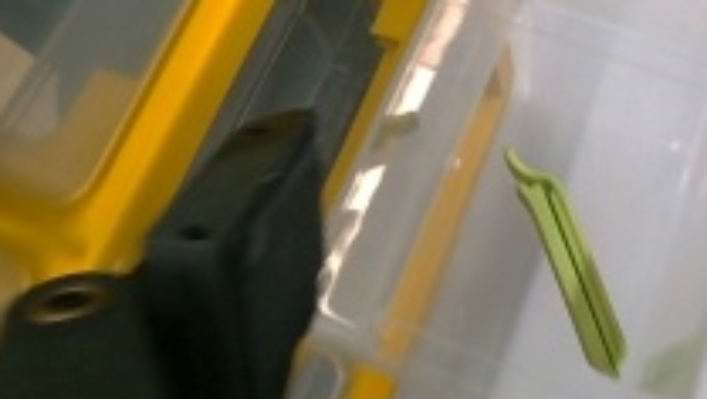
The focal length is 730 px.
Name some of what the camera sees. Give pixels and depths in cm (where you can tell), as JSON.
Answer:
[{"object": "clear plastic drawer", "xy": [644, 96]}, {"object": "green strip", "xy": [569, 262], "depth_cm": 18.6}]

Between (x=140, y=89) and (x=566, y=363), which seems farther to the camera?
(x=566, y=363)

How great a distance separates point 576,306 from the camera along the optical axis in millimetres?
183

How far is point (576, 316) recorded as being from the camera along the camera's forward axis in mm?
183

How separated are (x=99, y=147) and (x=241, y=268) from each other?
5.8 centimetres

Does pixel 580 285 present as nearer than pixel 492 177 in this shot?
Yes

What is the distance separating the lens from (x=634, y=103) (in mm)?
209

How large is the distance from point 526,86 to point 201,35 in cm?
23.6

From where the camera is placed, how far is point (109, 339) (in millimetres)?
71

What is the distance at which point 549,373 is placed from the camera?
0.992 ft

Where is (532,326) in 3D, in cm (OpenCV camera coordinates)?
(7.8, 5.5, 31.0)

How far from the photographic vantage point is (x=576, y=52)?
0.213m

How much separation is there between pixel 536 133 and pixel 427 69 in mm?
196

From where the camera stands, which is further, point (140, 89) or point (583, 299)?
point (583, 299)

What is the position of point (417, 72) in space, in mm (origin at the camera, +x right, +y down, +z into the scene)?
(14, -26, 150)

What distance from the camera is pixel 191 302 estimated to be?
7.7 cm

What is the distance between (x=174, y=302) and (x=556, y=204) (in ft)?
0.441

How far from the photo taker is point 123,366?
6.7 cm
